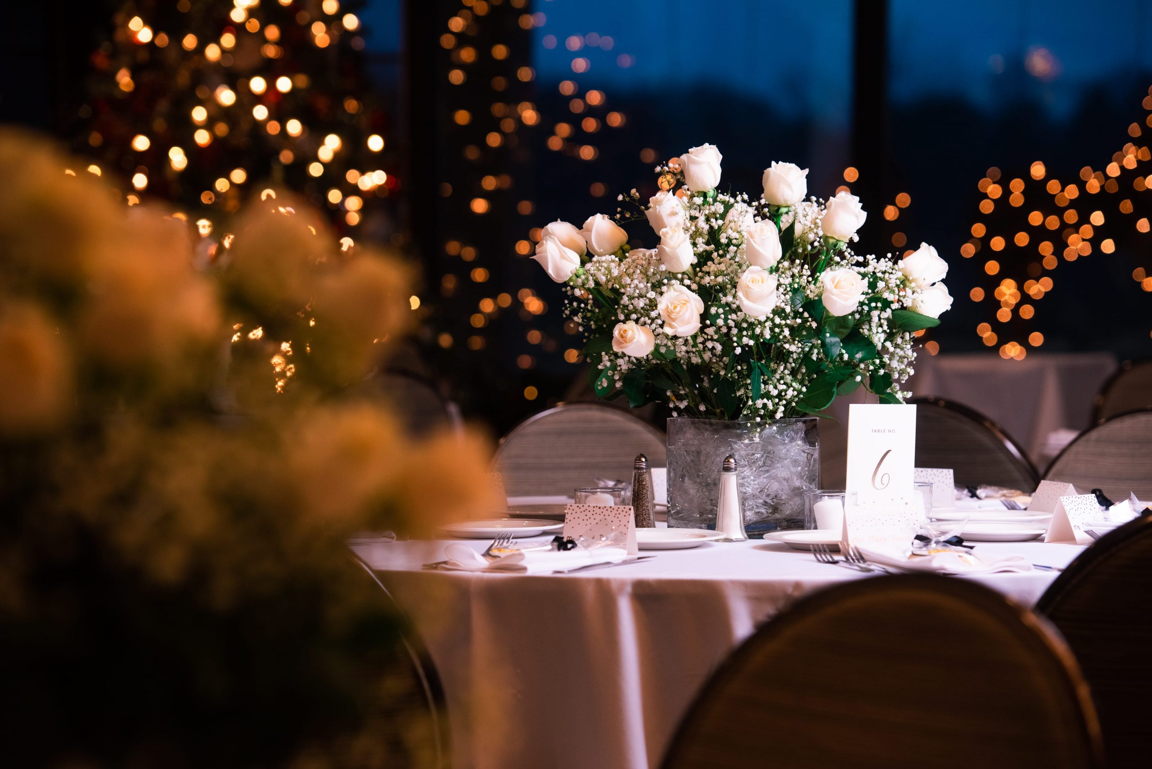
Prompt: Distance of the white plate at (500, 528) relative to the folded napkin at (528, 559)? Measure in cm. Number only.
Response: 25

Prompt: I want to know how far the clear glass vase at (757, 466) is from the knife at (604, 564). Measure in cm. Number only.
Response: 27

Prompt: how far between the white rose bouquet at (742, 296) and the dinner plate at (992, 516)
Measure in cm. Number only.
Response: 42

Prompt: How far into the scene is the white plate at (500, 528), counting from the camera? Measure in cm. Number only.
Response: 193

Prompt: Which object, the dinner plate at (992, 516) or the folded napkin at (528, 559), has more distance to the camera?
Response: dinner plate

Prompt: What is the distance between pixel (127, 342) and pixel (107, 574), measured point to point? Measure in cm. Number only.
Response: 14

Prompt: Relative to the camera, is pixel (107, 574) farther off than the white rose bouquet at (742, 296)?
Response: Nope.

